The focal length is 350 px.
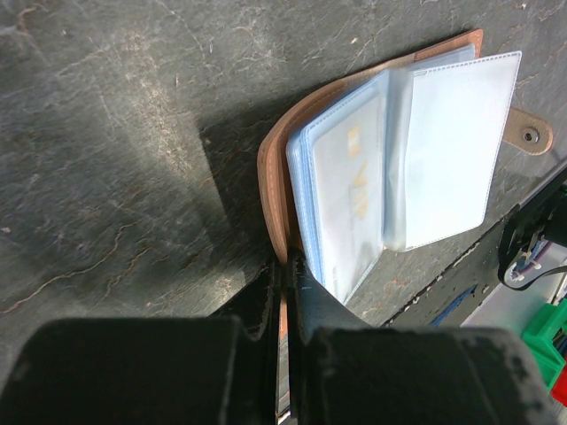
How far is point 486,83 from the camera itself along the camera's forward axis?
0.159 m

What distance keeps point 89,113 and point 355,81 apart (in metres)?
0.097

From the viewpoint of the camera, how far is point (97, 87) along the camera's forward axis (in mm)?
87

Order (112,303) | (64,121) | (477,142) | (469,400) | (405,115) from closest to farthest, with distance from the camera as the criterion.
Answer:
(469,400)
(64,121)
(112,303)
(405,115)
(477,142)

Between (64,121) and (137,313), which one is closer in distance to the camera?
(64,121)

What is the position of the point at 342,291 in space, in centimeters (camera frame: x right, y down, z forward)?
(2.6, 3.8, 16.8)

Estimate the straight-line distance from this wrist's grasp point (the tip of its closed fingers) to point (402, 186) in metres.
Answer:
0.070

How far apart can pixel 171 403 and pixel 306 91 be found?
118 millimetres

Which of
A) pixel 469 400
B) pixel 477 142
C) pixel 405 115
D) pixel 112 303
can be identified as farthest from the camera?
pixel 477 142

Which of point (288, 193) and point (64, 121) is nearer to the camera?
point (64, 121)

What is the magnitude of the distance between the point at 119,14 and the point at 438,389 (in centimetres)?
9.9

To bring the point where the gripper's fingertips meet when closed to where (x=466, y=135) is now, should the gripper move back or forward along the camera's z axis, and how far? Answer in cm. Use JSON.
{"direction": "forward", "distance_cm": 2.1}

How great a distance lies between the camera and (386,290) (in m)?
0.238

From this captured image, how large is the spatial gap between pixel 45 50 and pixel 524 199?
415 mm

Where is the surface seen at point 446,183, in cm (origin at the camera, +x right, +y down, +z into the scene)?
(8.2, -1.6, 18.1)

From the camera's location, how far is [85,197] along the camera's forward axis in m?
0.095

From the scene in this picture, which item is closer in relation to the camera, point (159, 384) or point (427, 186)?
point (159, 384)

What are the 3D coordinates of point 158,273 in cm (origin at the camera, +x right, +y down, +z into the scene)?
(-4.5, 2.1, 11.9)

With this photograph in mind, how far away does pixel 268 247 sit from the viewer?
14.9 centimetres

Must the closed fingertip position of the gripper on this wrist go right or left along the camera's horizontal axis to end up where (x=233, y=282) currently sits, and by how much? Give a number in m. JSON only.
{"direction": "left", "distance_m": 0.021}

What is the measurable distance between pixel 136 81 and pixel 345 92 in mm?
78

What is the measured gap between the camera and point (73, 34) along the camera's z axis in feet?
0.261

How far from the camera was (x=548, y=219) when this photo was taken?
386mm

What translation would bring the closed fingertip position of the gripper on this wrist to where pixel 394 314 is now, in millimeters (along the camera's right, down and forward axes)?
(82, 57, 112)

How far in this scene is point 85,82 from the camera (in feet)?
0.278

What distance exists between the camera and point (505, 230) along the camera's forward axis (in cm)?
35.0

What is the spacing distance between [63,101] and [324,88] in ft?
0.277
